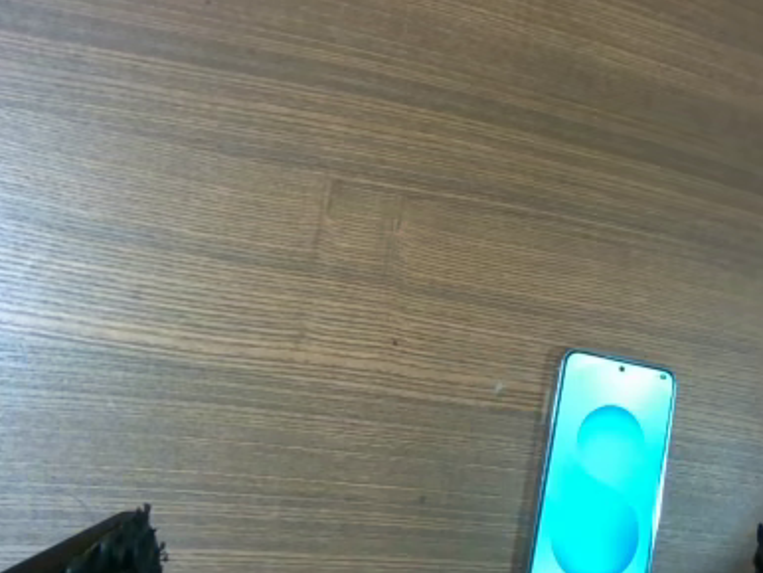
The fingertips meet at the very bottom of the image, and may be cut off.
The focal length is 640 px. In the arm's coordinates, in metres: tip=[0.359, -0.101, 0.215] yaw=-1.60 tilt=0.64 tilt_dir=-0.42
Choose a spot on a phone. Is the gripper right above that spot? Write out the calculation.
Phone: pixel (617, 392)
Where the gripper would land: (340, 449)
Offset right in the picture: about 0.147 m
Offset up in the picture: about 0.030 m
Picture right, in the arm's axes = (cos(yaw), sin(yaw)) = (cos(-1.60), sin(-1.60)) = (-0.029, -1.000)
Picture up, in the arm's axes = (-sin(yaw), cos(yaw)) = (1.000, -0.029)
Move = offset right * picture right + offset up * picture up = 0.147 * (-0.029, -1.000) + 0.030 * (1.000, -0.029) = (0.026, -0.148) m
Target = tip + move = (0.359, -0.101) + (0.026, -0.148) = (0.385, -0.249) m
Distance to move = sqrt(0.026^2 + (-0.148)^2) = 0.150 m
Lined up (within 0.02 m)? 0.150 >= 0.02, so no
